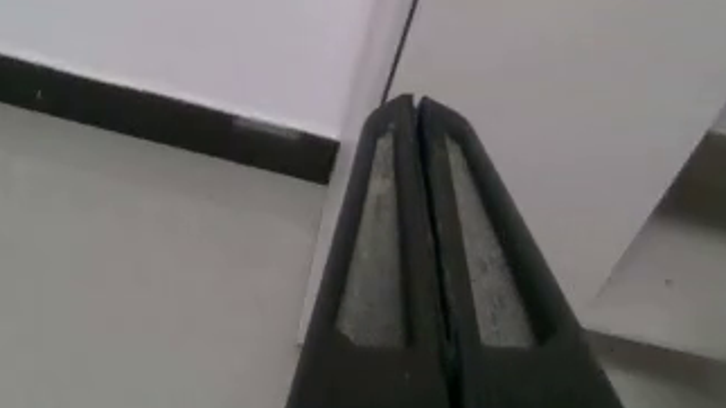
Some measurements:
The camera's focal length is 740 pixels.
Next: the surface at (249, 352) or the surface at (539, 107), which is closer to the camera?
The surface at (539, 107)
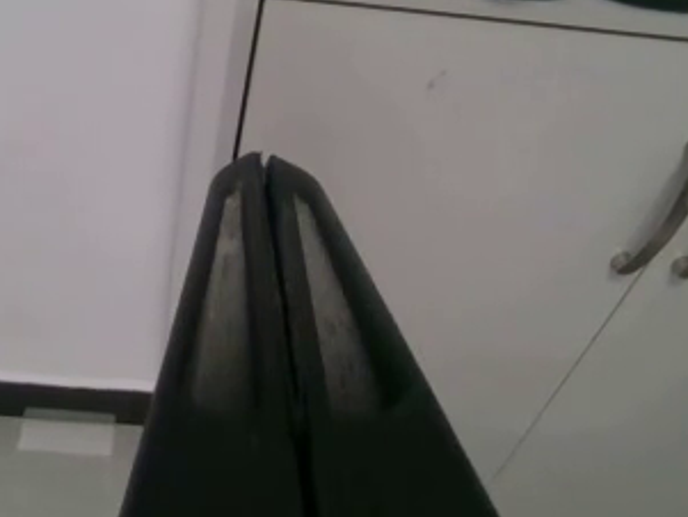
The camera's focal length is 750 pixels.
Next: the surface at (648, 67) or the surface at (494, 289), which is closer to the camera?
The surface at (648, 67)
